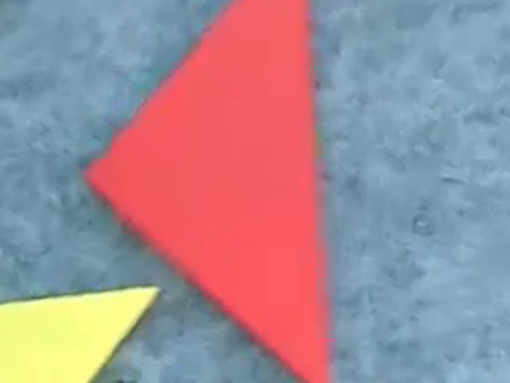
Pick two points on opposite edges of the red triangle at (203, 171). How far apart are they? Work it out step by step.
Physical span ≈ 4.7 cm
Opposite edges: (86, 179), (316, 165)
Apparent span = sqrt((316 - 86)^2 + (179 - 165)^2) = 230 px
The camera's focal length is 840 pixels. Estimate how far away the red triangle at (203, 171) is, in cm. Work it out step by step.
Depth = focal length * physical span / apparent span = 840 * 4.7 / 230 = 17.2 cm
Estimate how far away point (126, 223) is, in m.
0.18
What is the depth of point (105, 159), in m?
0.17
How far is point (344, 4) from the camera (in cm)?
17.4
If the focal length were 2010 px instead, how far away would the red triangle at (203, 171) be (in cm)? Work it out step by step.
Depth = focal length * physical span / apparent span = 2010 * 4.7 / 230 = 41.1 cm
